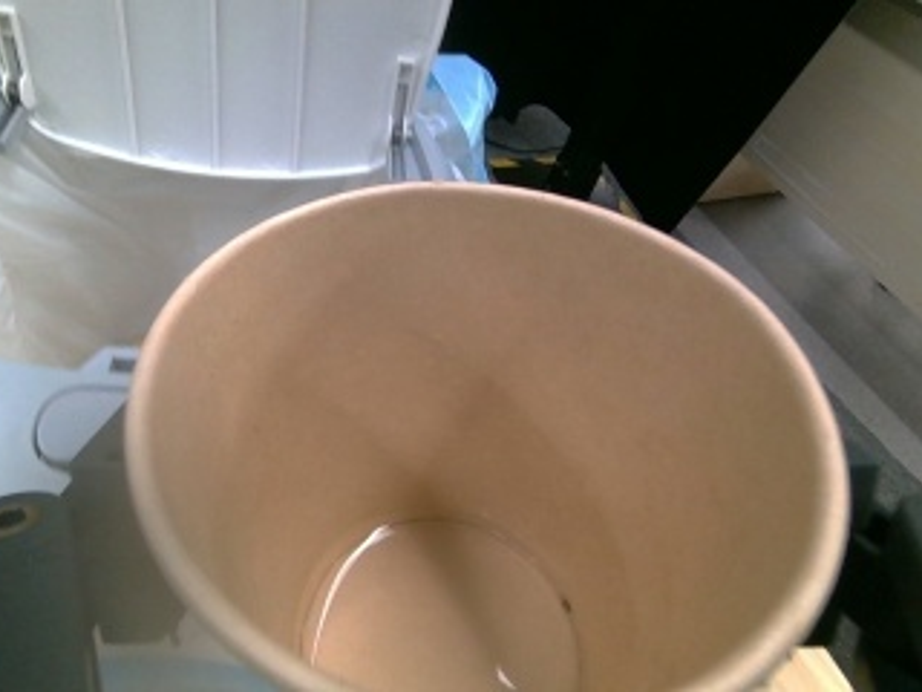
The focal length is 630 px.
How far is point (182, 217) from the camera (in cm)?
30.1
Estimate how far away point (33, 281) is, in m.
0.265
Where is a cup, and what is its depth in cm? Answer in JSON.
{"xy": [488, 465], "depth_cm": 14.8}
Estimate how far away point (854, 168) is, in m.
1.362
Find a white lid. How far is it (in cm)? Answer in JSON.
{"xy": [229, 87], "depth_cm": 24.3}
